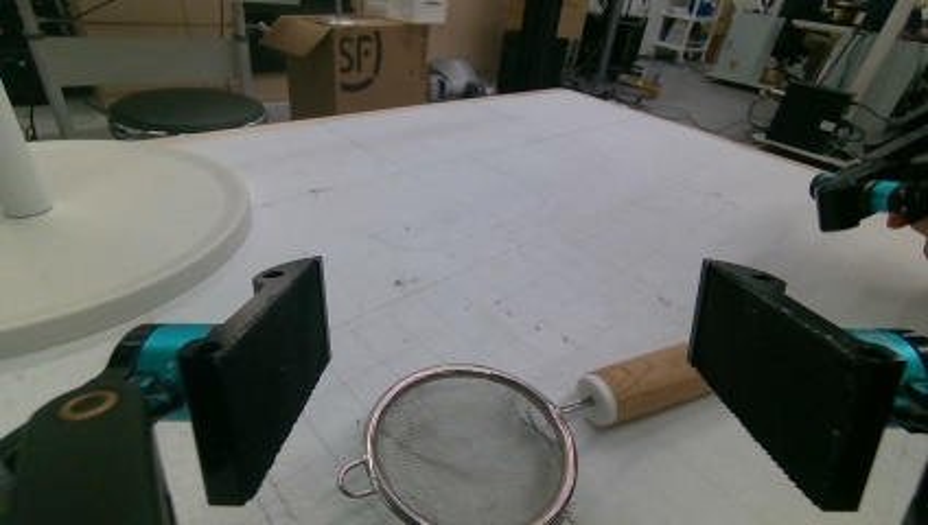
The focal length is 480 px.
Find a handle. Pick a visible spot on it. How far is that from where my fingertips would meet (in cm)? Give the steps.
Where the fingertips would meet: pixel (504, 294), depth ~ 11.4 cm
Handle: pixel (635, 388), depth ~ 18.4 cm
Forward = object depth - fingertip depth = 18.4 - 11.4 = 7.0 cm
Right of the fingertips ~ 5.7 cm
Down from the fingertips ~ 4.1 cm
Total distance = sqrt(forward**2 + right**2 + down**2) = sqrt(7.0**2 + 5.7**2 + 4.1**2) = 9.9 cm
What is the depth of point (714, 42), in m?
4.947
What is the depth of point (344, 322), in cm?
22.0
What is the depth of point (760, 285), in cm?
8.9
